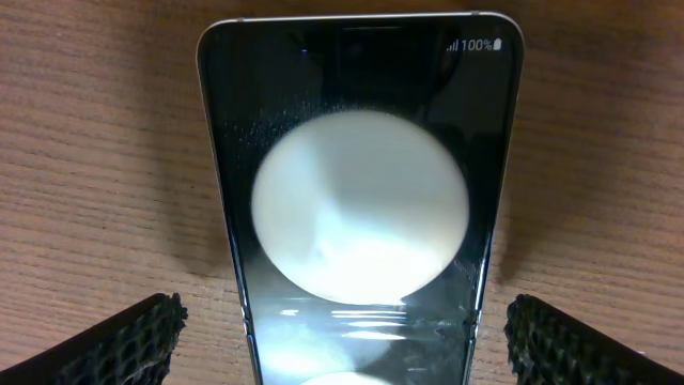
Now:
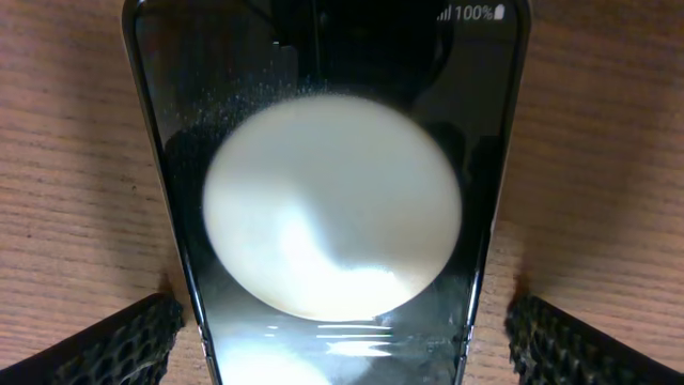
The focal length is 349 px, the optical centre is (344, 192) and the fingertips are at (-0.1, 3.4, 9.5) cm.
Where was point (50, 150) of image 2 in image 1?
[127, 156]
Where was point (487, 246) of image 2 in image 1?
[491, 239]
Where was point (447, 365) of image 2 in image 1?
[458, 348]
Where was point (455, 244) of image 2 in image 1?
[464, 236]
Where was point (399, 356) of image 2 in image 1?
[414, 339]
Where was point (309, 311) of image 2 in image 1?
[337, 295]
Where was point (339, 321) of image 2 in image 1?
[362, 305]
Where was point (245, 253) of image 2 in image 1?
[285, 243]
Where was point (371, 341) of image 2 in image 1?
[389, 325]
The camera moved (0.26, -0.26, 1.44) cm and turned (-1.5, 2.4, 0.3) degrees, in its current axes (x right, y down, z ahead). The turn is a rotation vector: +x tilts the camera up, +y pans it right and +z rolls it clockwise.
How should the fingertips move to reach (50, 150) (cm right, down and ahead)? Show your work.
Match in image 1: (127, 156)
Lens distortion: small
Without the rotation = (127, 156) rotated by (1.5, -2.4, -0.3) degrees = (105, 147)
Disparity in x = 105 - 50 = 55 px
Pixels from centre = 105 - 344 = -239 px
Depth = (focal length · move right - pixels from centre · move ahead) / disparity = (349 · 0.26 - (-239) · 1.44) / 55 = (90.74 - (-344.16)) / 55 = 434.9 / 55 = 7.9 cm
Right of the camera = (x - centre x) · depth / focal length = (50 - 344) · 7.9 / 349 = -6.7 cm
Down from the camera = (y - centre y) · depth / focal length = (150 - 192) · 7.9 / 349 = -1.0 cm
Offset = (right, down, depth) - fingertips = (-6.7, -1.0, 7.9) - (-0.1, 3.4, 9.5) = (-6.6, -4.4, -1.6) cm
Is that point where the fingertips would close? no
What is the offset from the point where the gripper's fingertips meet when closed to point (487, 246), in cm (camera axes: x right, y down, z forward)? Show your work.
Match in image 1: (491, 239)
Lens distortion: small
Without the rotation = (491, 239) rotated by (1.5, -2.4, -0.3) degrees = (474, 228)
Disparity in y = 228 - 246 = -18 px
Pixels from centre = 228 - 192 = 36 px
Depth = (focal length · move down - pixels from centre · move ahead) / disparity = (349 · (-0.26) - 36 · 1.44) / (-18) = (-90.74 - 51.84) / (-18) = -142.58 / (-18) = 7.9 cm
Right of the camera = (x - centre x) · depth / focal length = (487 - 344) · 7.9 / 349 = 3.2 cm
Down from the camera = (y - centre y) · depth / focal length = (246 - 192) · 7.9 / 349 = 1.2 cm
Offset = (right, down, depth) - fingertips = (3.2, 1.2, 7.9) - (-0.1, 3.4, 9.5) = (3.3, -2.2, -1.6) cm
Is that point where the fingertips would close? no
